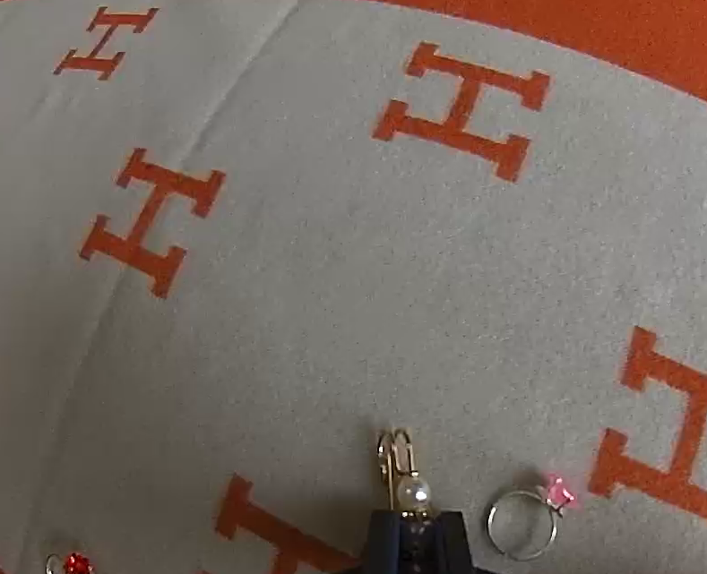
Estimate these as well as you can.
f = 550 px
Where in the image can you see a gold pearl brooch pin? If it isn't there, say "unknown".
(407, 475)
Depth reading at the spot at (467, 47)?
0.171 metres
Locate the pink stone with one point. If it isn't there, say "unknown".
(526, 518)
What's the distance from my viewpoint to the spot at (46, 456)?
0.152 metres
